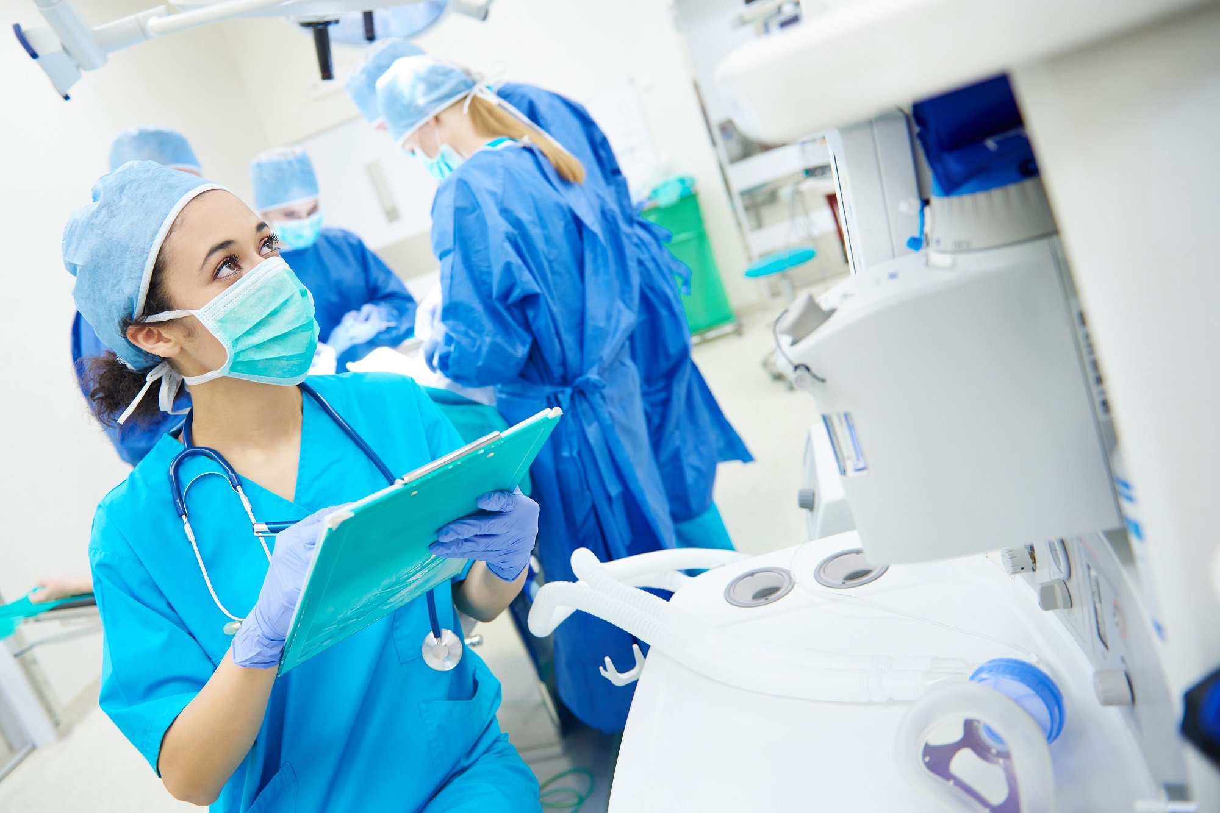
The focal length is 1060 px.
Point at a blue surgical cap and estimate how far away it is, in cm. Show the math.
Pixel: (124, 246)
Edge pixels: (97, 336), (146, 161)
Apparent size = sqrt((146 - 97)^2 + (336 - 161)^2) = 182 px
Actual size: about 17.6 cm
Distance from the camera = focal length * actual size / apparent size = 1060 * 17.6 / 182 = 102.5 cm
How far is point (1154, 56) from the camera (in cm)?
50.7
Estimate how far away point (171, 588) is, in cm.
100.9
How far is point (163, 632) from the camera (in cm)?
97.7
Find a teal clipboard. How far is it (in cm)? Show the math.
Pixel: (401, 539)
Edge pixels: (279, 660), (555, 407)
Apparent size = sqrt((555 - 279)^2 + (660 - 407)^2) = 374 px
Actual size: about 30.2 cm
Distance from the camera = focal length * actual size / apparent size = 1060 * 30.2 / 374 = 85.6 cm
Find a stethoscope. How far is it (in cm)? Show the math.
Pixel: (435, 636)
Edge pixels: (182, 443), (460, 646)
Apparent size = sqrt((460 - 182)^2 + (646 - 443)^2) = 344 px
Actual size: about 34.7 cm
Distance from the camera = focal length * actual size / apparent size = 1060 * 34.7 / 344 = 106.9 cm
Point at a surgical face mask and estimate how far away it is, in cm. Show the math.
Pixel: (247, 333)
Edge pixels: (118, 418), (311, 296)
Apparent size = sqrt((311 - 118)^2 + (418 - 296)^2) = 228 px
Actual size: about 23.4 cm
Distance from the camera = focal length * actual size / apparent size = 1060 * 23.4 / 228 = 108.8 cm
